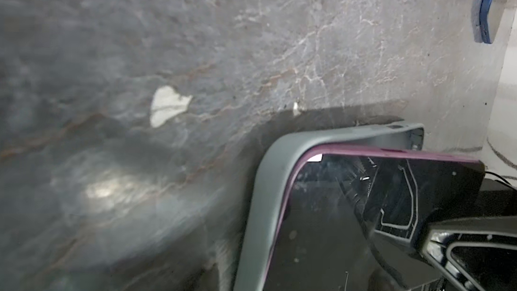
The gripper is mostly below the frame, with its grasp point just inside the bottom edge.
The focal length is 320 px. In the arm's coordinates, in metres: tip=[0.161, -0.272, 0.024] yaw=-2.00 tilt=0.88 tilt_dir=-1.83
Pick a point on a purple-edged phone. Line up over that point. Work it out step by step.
Purple-edged phone: pixel (363, 197)
Where the gripper would land: (268, 270)
Offset right in the picture ≈ 0.044 m
Offset up in the picture ≈ 0.006 m
Picture right, in the arm's axes = (cos(yaw), sin(yaw)) = (cos(-2.00), sin(-2.00)) = (-0.416, -0.909)
Picture up, in the arm's axes = (-sin(yaw), cos(yaw)) = (0.909, -0.416)
Move = offset right × picture right + offset up × picture up = 0.044 × (-0.416, -0.909) + 0.006 × (0.909, -0.416) = (-0.013, -0.042) m
Target = tip + move = (0.161, -0.272) + (-0.013, -0.042) = (0.148, -0.314) m
Length of the move = √((-0.013)² + (-0.042)²) = 0.044 m
Lined up to begin with (within 0.02 m)? 0.044 ≥ 0.02, so no
